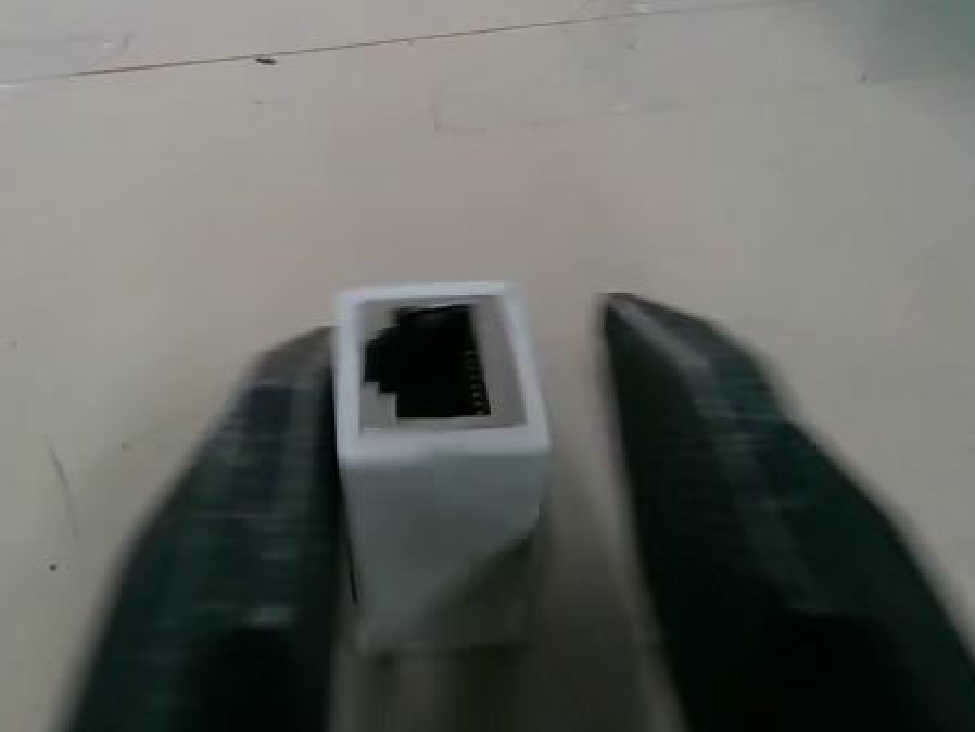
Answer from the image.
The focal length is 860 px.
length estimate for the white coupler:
3.8 cm
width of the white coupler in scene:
2.0 cm
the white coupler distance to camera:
8.0 cm
